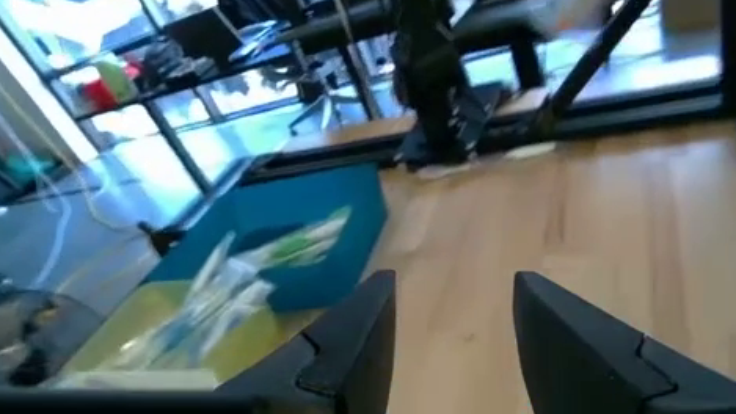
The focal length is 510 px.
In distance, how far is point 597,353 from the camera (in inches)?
2.63

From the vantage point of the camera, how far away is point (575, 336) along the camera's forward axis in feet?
0.240

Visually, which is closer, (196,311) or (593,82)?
(196,311)

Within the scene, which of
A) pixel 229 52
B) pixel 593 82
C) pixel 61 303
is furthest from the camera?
pixel 229 52

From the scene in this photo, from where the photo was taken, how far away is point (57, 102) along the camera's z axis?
4.289 metres

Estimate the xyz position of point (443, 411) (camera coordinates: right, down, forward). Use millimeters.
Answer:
(58, 157, 385)

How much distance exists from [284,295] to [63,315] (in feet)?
5.387

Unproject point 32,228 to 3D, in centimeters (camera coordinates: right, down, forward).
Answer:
(-250.8, 15.9, 397.9)

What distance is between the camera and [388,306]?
8.9 cm

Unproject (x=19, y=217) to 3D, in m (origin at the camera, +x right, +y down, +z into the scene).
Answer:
(-2.821, 0.083, 4.319)

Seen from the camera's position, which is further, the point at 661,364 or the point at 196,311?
the point at 196,311

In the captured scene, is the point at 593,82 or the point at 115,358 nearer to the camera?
the point at 115,358

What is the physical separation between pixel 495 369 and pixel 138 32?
14.108ft

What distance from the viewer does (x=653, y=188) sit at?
49.2 cm

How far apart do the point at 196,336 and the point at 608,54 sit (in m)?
0.522

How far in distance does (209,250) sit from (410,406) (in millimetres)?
397

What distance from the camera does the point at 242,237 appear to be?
74.9 centimetres

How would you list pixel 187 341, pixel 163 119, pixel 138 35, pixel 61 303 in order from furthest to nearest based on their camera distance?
1. pixel 138 35
2. pixel 163 119
3. pixel 61 303
4. pixel 187 341

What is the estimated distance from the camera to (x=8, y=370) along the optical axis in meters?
1.654

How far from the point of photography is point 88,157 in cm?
445.8

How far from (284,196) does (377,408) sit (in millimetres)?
633

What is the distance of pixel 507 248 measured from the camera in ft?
1.664

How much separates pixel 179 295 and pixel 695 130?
611mm
